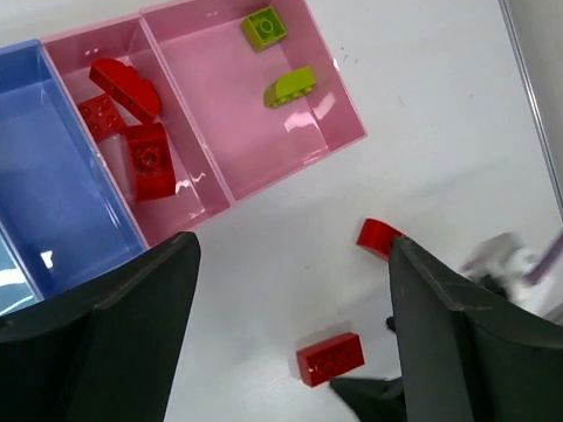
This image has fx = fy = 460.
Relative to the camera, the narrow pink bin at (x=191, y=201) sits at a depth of 42 centimeters.
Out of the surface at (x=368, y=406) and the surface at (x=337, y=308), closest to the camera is the surface at (x=368, y=406).
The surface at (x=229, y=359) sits 43 centimeters from the camera.
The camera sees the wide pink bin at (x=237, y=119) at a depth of 45 centimeters.
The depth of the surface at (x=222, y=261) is 44 centimeters.
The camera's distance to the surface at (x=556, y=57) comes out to 65 centimeters.
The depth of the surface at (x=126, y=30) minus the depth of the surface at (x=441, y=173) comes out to -20 centimeters.
